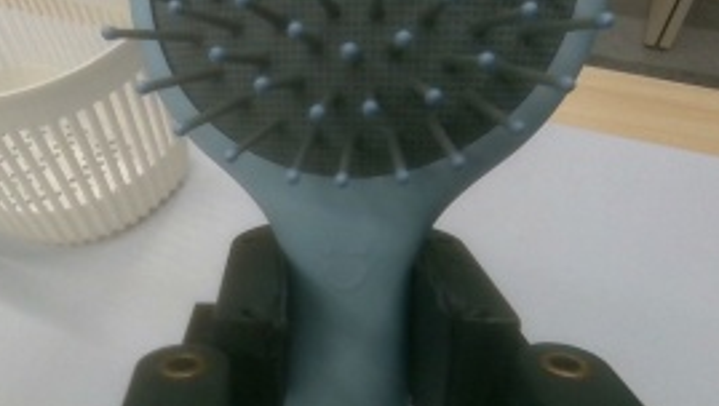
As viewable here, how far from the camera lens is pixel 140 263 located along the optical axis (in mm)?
286

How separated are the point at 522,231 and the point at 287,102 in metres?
0.242

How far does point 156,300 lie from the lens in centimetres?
27.1

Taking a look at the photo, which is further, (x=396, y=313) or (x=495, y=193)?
(x=495, y=193)

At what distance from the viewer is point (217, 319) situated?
75 millimetres

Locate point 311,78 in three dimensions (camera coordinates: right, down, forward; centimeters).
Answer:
(-0.7, -1.8, 8.4)

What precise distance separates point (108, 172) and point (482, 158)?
225 millimetres

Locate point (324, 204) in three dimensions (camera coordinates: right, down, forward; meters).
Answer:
(-0.006, 0.000, 0.089)

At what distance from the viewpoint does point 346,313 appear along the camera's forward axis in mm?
91

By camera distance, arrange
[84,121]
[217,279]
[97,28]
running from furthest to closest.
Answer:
[97,28] > [217,279] > [84,121]

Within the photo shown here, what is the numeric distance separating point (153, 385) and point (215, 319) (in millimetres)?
13

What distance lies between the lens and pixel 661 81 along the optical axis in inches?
17.19

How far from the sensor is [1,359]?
0.248m

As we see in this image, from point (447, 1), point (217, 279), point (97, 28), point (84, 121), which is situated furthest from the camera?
point (97, 28)

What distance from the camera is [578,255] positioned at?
297 mm

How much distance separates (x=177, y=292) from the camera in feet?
0.902

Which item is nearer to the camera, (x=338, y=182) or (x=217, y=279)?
(x=338, y=182)

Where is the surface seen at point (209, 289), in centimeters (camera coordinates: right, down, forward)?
(-7.3, 4.2, 27.6)

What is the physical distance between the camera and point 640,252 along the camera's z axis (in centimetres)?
30.1

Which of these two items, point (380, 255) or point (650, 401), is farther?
point (650, 401)

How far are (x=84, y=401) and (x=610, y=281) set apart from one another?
9.71 inches

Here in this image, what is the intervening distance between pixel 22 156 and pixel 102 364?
9.9 cm

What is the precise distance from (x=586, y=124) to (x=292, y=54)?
1.171 ft
